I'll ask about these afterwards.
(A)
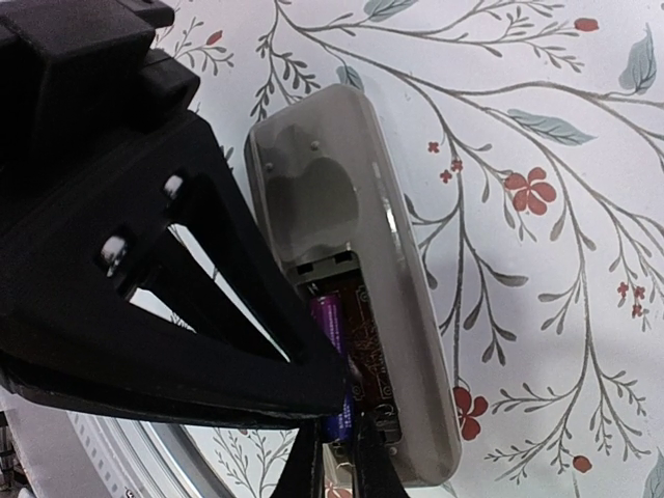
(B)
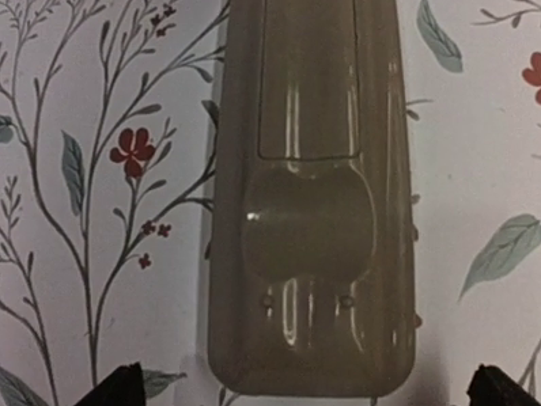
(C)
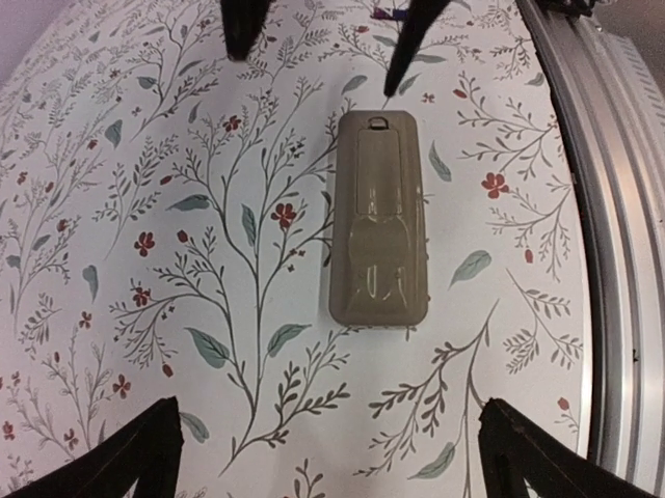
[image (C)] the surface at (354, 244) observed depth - 17.4 centimeters.
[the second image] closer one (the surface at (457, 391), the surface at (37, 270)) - The surface at (457, 391).
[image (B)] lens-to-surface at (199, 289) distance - 12.5 centimeters.
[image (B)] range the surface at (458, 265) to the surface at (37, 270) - 12.5 centimeters.
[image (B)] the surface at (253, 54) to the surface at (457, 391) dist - 10.3 centimeters.
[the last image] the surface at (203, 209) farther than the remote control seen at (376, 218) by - 3.9 centimeters.
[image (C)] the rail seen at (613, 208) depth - 18.8 centimeters.
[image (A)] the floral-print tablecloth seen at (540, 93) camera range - 9.3 centimeters.
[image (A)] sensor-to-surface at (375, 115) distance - 10.9 centimeters.
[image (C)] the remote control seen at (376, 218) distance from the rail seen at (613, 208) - 17.1 centimeters.
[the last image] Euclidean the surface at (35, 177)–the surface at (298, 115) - 25.9 centimeters.
